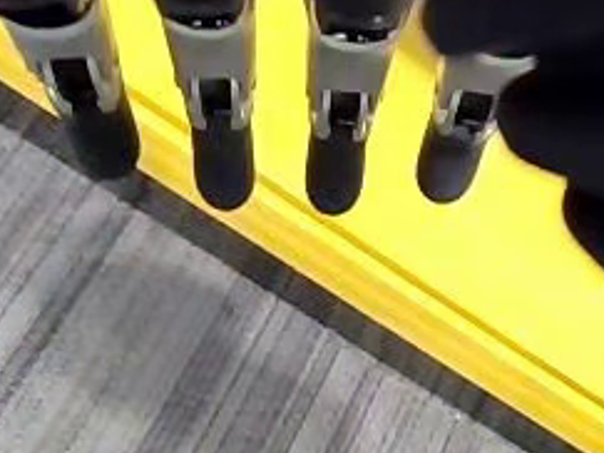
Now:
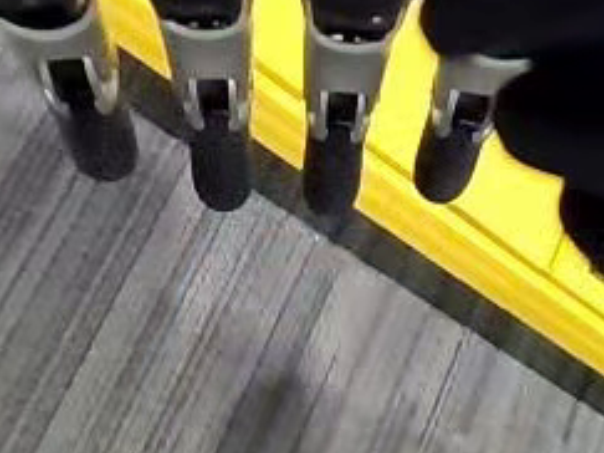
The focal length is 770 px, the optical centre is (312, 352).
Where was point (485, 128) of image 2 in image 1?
on the gripper
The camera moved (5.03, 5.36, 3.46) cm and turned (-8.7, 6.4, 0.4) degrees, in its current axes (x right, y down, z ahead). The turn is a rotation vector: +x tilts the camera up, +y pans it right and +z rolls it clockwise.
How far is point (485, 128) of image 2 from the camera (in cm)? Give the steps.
Same point in image 1: it moves with the camera, so can't triangulate
Depth by eye ≈ 15.9 cm
